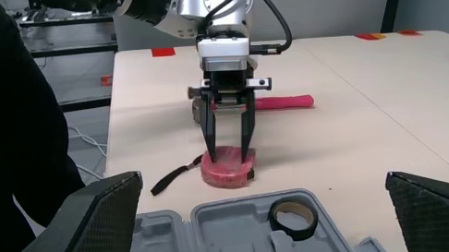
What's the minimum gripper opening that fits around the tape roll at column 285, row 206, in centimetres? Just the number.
4.3

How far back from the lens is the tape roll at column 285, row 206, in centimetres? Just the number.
32.9

